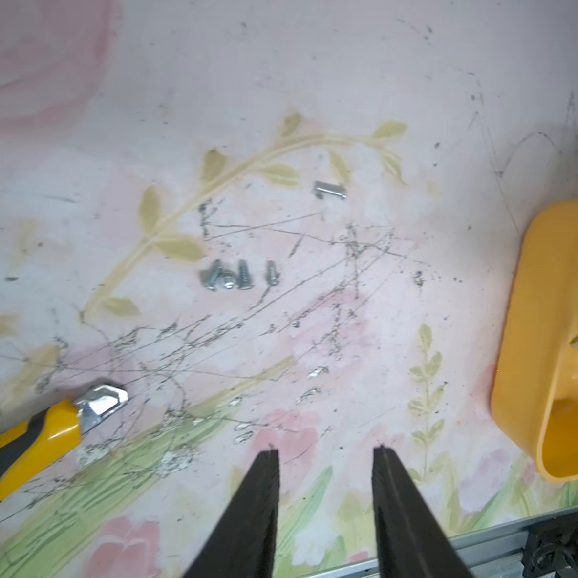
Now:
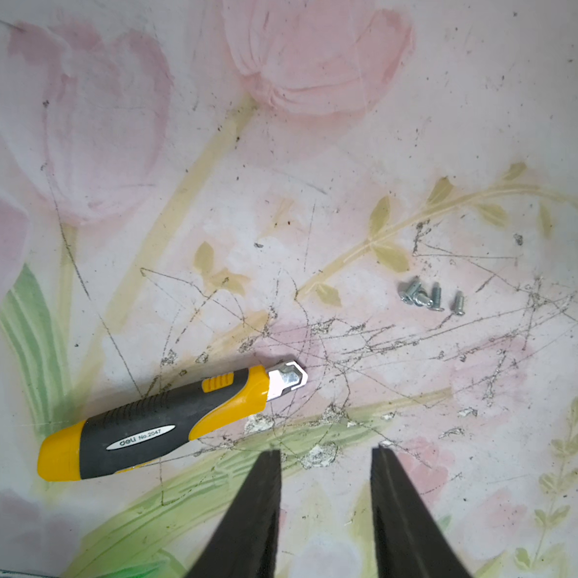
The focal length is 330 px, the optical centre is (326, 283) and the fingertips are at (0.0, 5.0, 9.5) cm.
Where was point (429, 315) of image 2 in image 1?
[245, 295]
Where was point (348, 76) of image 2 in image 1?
[48, 62]
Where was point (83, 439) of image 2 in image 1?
out of view
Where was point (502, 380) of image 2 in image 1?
[344, 332]
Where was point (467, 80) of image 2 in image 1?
[202, 37]
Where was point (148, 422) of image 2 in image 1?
out of view
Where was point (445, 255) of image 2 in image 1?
[242, 230]
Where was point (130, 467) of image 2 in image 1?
out of view
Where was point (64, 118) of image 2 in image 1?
out of view
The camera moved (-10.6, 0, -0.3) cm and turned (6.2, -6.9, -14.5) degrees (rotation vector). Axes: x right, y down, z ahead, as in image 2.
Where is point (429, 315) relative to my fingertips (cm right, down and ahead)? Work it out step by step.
Match in image 1: (245, 295)
Lens distortion: small
Corrected for the turn = (245, 295) rotated by (-6.2, 6.9, 14.5) degrees = (280, 315)
Parallax in x = 280 − 429 = -149 px
Pixels from centre = 280 − 326 = -46 px
Depth = (focal length × move right − pixels from centre × move ahead) ÷ parallax = (330 × (-10.6) − (-46) × (-0.3)) ÷ (-149) = (-3498 − 13.8) ÷ (-149) = -3511.8 ÷ (-149) = 23.6 cm
Right of the camera ≈ 7.4 cm
Down from the camera ≈ 2.1 cm
Offset = (right, down, depth) − fingertips = (7.4, 2.1, 23.6) − (0.0, 5.0, 9.5) = (7.4, -2.9, 14.1) cm
Between the fingers? no
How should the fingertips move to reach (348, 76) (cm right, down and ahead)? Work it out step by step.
Match in image 1: (48, 62)
Lens distortion: small
Corrected for the turn = (48, 62) rotated by (-6.2, 6.9, 14.5) degrees = (174, 76)
Parallax in x = 174 − 348 = -174 px
Pixels from centre = 174 − 326 = -152 px
Depth = (focal length × move right − pixels from centre × move ahead) ÷ parallax = (330 × (-10.6) − (-152) × (-0.3)) ÷ (-174) = (-3498 − 45.6) ÷ (-174) = -3543.6 ÷ (-174) = 20.4 cm
Right of the camera ≈ 1.4 cm
Down from the camera ≈ -12.0 cm
Offset = (right, down, depth) − fingertips = (1.4, -12.0, 20.4) − (0.0, 5.0, 9.5) = (1.4, -17.0, 10.9) cm
Between the fingers? no
